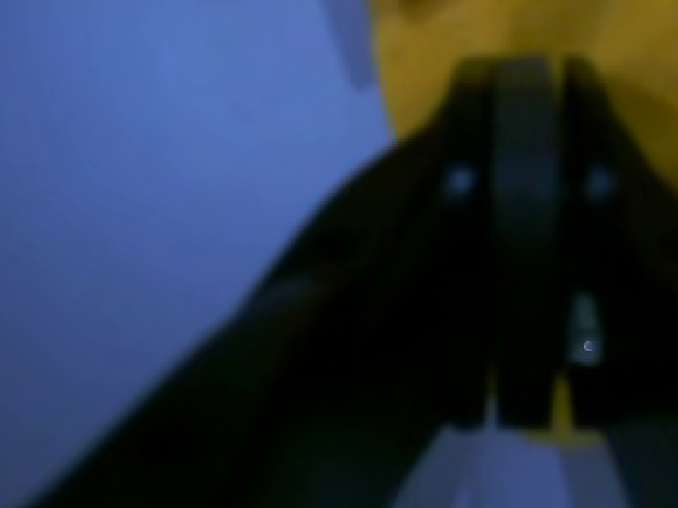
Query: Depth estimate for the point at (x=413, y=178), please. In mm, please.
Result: Estimated at 96 millimeters.
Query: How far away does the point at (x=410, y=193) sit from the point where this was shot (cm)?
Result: Approximately 9.4 centimeters.
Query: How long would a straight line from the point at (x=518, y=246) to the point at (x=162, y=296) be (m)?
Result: Somewhere around 0.102 meters.
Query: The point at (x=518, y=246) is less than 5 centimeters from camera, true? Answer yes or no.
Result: no
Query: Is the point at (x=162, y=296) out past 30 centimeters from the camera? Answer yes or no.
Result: no
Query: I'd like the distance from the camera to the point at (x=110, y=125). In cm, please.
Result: Depth: 18.5 centimeters.
